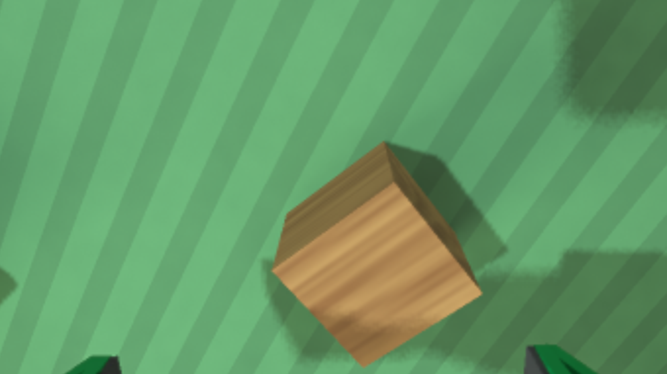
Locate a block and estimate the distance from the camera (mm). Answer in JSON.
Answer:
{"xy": [373, 257], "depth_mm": 135}

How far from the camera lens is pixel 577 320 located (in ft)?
0.603

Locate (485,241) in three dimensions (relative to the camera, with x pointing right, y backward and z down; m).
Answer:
(0.048, -0.175, 0.018)

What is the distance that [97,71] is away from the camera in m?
0.159

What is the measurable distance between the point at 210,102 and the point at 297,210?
40 millimetres

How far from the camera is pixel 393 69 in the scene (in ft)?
0.517

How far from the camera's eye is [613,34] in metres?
0.154

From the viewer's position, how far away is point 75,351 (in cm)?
19.2

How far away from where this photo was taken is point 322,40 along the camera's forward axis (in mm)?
155

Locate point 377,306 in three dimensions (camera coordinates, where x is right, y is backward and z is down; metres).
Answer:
(0.011, -0.140, 0.031)

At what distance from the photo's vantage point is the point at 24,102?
16.3 cm

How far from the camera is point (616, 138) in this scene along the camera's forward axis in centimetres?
16.3
